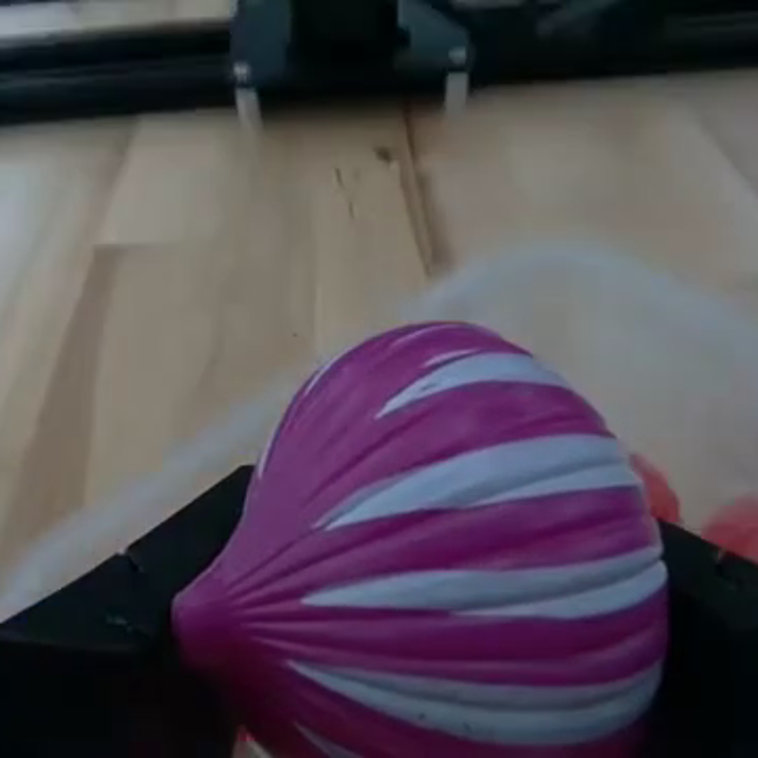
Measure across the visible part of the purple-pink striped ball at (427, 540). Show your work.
Actual size ≈ 4.4 cm
Edge pixels: (228, 540), (660, 540)
Apparent size = 660 − 228 = 432 px
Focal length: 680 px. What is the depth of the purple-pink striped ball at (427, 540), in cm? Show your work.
Depth = focal length × actual size / apparent size = 680 × 4.4 / 432 = 6.9 cm
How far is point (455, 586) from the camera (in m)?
0.064
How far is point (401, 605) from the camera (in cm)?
6.3
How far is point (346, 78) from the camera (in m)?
0.344
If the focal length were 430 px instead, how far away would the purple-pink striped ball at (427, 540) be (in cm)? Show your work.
Depth = focal length × actual size / apparent size = 430 × 4.4 / 432 = 4.4 cm
